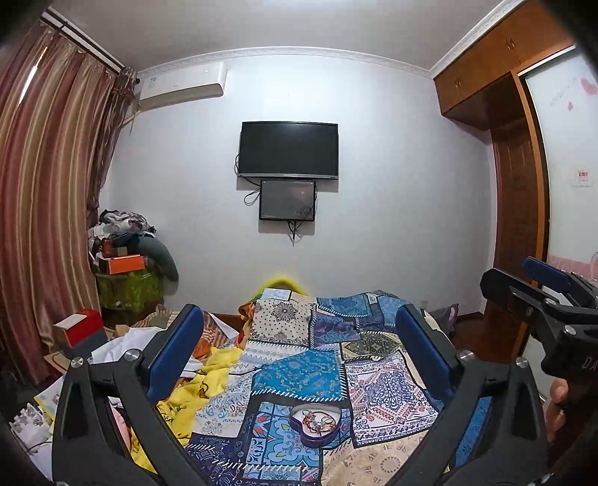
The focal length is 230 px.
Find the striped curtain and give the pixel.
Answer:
(45,209)

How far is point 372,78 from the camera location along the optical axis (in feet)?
5.335

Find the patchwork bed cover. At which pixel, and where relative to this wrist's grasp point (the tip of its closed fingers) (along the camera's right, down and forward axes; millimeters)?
[299, 378], offset (0, 306, 369)

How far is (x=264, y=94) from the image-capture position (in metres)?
1.616

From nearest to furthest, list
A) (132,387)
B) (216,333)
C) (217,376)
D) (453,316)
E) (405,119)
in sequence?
1. (132,387)
2. (217,376)
3. (216,333)
4. (453,316)
5. (405,119)

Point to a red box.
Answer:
[80, 329]

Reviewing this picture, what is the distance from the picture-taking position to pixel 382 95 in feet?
5.394

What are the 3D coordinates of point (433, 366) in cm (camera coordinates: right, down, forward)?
(5.6, 5.3, 7.4)

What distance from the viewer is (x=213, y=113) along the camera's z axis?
1.617 m

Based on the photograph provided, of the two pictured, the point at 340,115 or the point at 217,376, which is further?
the point at 340,115

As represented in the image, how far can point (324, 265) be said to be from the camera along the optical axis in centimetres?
175.9

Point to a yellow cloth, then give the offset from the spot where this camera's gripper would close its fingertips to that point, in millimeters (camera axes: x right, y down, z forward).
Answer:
[202,389], offset (-266, 370, 361)

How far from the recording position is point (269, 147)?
62.79 inches

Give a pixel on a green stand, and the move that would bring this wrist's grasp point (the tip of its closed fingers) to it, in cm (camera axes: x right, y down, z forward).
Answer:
(129, 291), offset (-116.8, 31.4, 110.7)

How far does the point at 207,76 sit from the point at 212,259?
1544mm

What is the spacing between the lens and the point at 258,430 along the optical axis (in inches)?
12.61

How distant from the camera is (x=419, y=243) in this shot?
177.0 cm

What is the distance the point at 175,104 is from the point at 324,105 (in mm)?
1344

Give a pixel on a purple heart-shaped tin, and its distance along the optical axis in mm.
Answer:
(317,426), 318 mm

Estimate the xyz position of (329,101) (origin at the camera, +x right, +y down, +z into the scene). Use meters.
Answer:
(0.249, -1.156, 1.640)

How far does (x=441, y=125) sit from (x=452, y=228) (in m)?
0.986

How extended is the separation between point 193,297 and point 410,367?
5.684 feet

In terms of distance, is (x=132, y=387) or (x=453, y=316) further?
(x=453, y=316)
